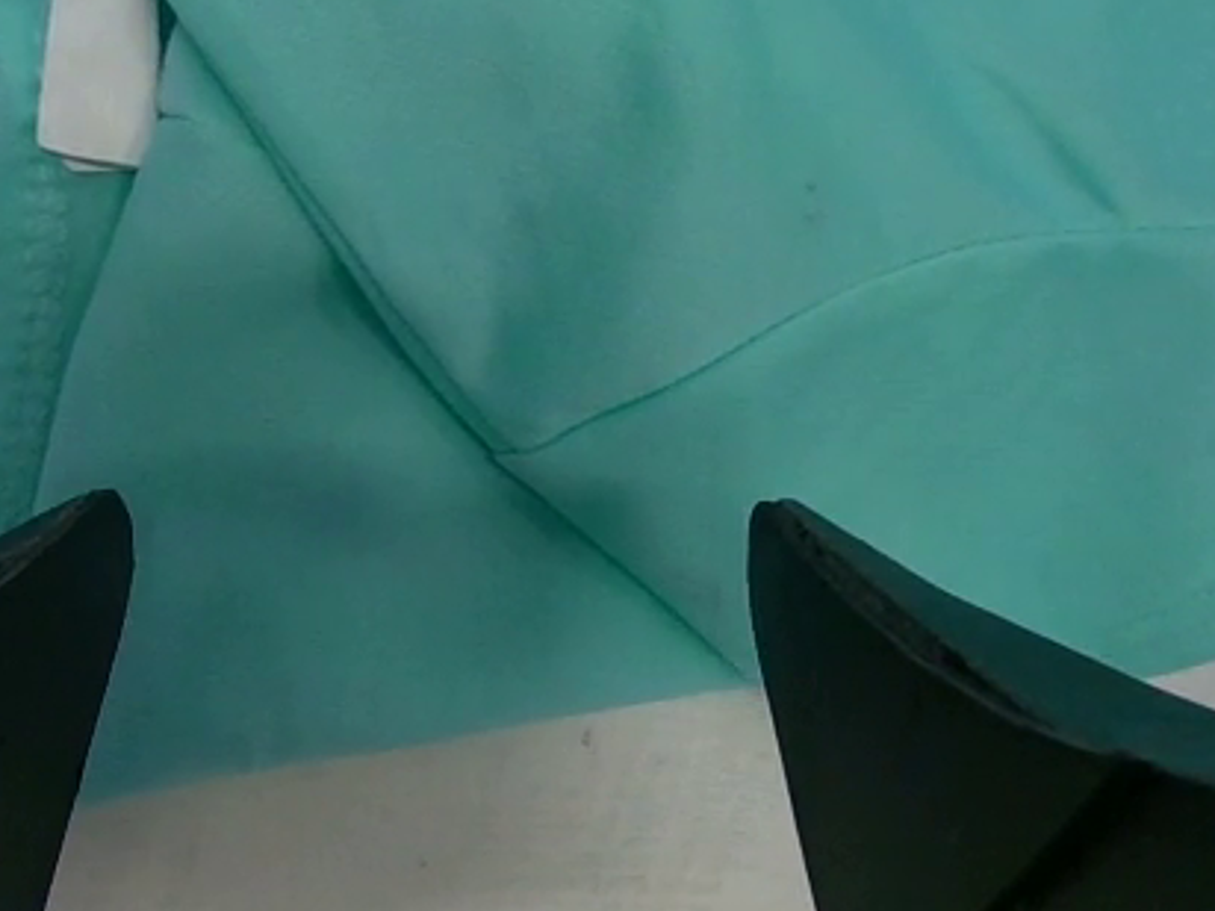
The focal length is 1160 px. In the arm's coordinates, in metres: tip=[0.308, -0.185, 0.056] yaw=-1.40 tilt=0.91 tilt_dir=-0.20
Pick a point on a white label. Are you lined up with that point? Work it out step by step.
White label: pixel (92, 63)
Spot straight below the gripper: (353, 481)
Gap right in the picture ~ -0.038 m
Gap up in the picture ~ 0.061 m
Picture right, in the arm's axes = (cos(yaw), sin(yaw)) = (cos(-1.40), sin(-1.40)) = (0.170, -0.985)
Picture up, in the arm's axes = (-sin(yaw), cos(yaw)) = (0.985, 0.170)
Move = gap right * picture right + gap up * picture up = -0.038 * (0.170, -0.985) + 0.061 * (0.985, 0.170) = (0.054, 0.048) m
Target = tip + move = (0.308, -0.185) + (0.054, 0.048) = (0.362, -0.137) m
Length of the move = sqrt(0.054**2 + 0.048**2) = 0.072 m
Lined up (within 0.02 m)? 0.072 >= 0.02, so no
